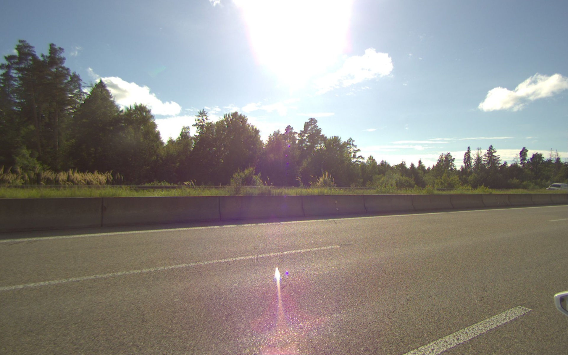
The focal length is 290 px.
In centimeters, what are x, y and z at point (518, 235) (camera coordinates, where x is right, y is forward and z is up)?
(659, 825, -152)

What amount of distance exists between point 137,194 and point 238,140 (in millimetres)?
51788

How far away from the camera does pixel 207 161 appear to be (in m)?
57.8

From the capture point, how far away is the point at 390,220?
34.8 feet

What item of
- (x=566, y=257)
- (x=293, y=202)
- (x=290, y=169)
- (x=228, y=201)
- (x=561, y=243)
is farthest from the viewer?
(x=290, y=169)

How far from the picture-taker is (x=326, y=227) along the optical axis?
348 inches

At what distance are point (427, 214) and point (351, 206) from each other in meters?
3.27

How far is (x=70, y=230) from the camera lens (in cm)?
741

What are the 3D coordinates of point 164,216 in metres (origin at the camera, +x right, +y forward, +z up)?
(-3.85, 9.24, -1.13)

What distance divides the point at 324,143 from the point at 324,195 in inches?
2492

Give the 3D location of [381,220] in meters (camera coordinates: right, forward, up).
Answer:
(3.44, 10.51, -1.43)

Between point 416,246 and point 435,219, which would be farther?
point 435,219

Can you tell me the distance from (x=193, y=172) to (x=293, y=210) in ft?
155

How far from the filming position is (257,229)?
27.2 feet

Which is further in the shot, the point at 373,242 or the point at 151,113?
the point at 151,113

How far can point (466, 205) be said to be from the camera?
17.5m

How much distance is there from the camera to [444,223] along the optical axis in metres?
10.3

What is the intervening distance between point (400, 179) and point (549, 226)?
1628 inches

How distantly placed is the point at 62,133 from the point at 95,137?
19.2m

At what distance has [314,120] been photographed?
79.0 m

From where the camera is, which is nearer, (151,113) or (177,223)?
(177,223)

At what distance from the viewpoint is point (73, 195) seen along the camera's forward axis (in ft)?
26.9

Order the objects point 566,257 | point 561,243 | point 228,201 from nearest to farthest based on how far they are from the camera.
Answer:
point 566,257
point 561,243
point 228,201
